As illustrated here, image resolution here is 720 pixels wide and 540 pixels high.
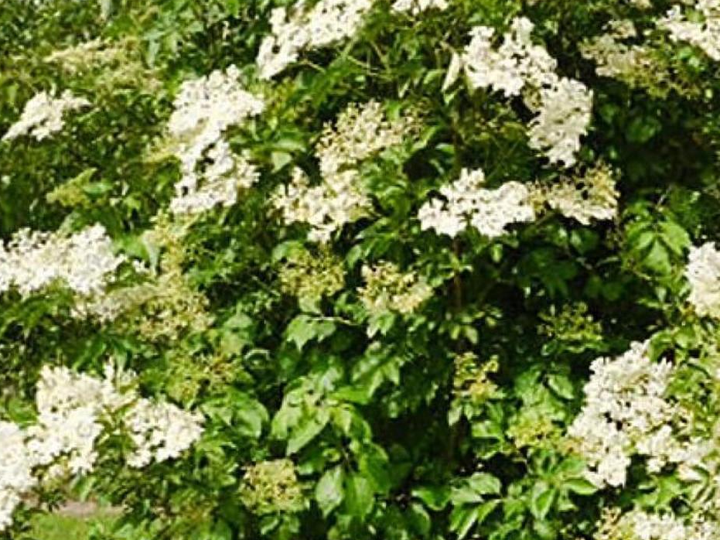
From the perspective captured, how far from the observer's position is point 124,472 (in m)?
3.62

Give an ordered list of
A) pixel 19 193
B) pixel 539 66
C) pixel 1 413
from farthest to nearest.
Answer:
pixel 19 193 > pixel 1 413 > pixel 539 66

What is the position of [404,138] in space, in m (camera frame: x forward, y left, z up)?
(3.55, -0.12, 0.35)

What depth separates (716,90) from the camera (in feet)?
12.3

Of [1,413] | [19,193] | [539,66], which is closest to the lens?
[539,66]

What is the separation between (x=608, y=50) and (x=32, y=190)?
2.80m

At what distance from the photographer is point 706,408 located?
316 centimetres

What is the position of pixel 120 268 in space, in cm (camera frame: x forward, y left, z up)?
(393, 70, 0)

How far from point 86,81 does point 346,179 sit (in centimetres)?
149

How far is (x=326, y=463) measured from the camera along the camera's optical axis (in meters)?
3.57

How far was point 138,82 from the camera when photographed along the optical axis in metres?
4.37

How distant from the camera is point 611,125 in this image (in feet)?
12.2

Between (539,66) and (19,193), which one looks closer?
(539,66)

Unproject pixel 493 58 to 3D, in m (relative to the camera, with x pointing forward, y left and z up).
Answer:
(3.32, -0.34, 0.53)

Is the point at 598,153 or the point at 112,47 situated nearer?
the point at 598,153

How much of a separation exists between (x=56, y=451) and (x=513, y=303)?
1.43 metres

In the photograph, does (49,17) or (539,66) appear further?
(49,17)

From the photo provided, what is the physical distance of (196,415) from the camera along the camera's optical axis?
11.4 ft

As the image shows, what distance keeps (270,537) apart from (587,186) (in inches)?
53.4

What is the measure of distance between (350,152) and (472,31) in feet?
1.47

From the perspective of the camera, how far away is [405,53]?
3.72 metres

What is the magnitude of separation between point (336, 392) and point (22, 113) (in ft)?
5.91

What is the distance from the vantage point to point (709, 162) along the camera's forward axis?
12.7 ft
